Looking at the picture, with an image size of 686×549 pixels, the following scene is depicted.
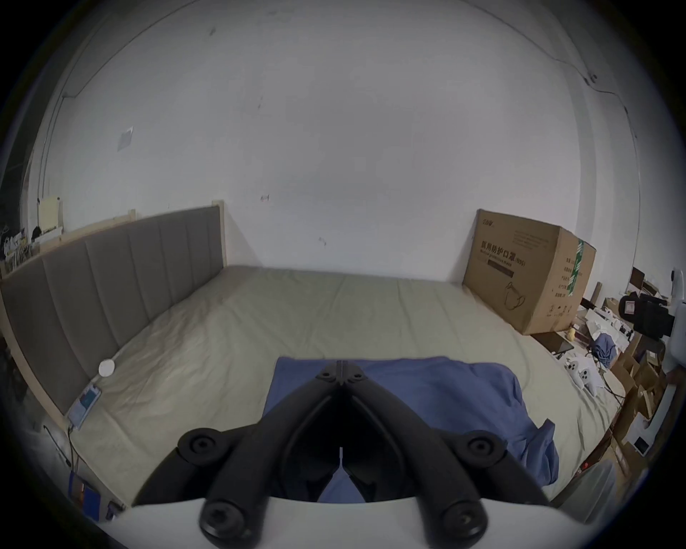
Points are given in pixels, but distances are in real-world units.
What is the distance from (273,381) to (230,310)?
371 mm

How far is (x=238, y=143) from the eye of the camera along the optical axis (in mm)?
881

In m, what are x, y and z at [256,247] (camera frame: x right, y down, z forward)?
(-0.504, -0.164, 1.103)

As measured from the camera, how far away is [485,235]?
99.8 centimetres

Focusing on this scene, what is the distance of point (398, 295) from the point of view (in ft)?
3.075

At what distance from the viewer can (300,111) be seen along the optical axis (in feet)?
2.754

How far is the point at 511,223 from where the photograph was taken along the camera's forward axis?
77.8 centimetres

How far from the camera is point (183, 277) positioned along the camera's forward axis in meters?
0.688

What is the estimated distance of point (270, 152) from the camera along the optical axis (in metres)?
0.918

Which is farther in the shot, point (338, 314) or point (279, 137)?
point (279, 137)

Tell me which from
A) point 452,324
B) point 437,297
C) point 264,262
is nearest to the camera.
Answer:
point 452,324

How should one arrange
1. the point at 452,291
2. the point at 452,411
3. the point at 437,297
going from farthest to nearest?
the point at 452,291 → the point at 437,297 → the point at 452,411

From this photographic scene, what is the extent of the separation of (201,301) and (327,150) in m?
0.930

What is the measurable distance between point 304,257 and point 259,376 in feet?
2.610

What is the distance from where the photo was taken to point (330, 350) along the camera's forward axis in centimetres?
54.0

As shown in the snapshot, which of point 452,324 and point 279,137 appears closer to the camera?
point 452,324

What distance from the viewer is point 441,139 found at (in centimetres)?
89.6

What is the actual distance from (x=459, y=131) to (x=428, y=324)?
1.101 meters

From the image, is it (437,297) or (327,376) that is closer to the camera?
(327,376)

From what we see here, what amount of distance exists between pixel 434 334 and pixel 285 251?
0.870m

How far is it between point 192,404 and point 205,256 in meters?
0.766

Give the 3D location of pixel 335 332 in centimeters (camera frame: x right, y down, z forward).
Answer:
(-2.4, 18.0, 61.8)

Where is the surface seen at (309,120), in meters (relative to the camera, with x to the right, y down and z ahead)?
(-0.180, -0.820, 0.862)
